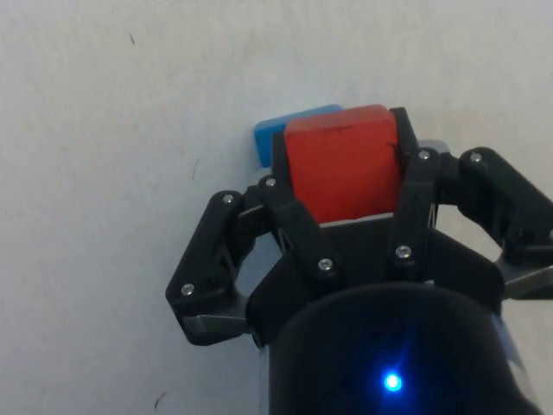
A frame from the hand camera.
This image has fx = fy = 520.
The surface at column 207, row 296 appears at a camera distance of 6 in.
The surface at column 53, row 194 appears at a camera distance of 13 in.
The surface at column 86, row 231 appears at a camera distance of 13 in.
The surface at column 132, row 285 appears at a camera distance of 14 in.
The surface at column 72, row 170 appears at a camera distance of 13 in.
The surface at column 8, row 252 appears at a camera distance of 14 in.
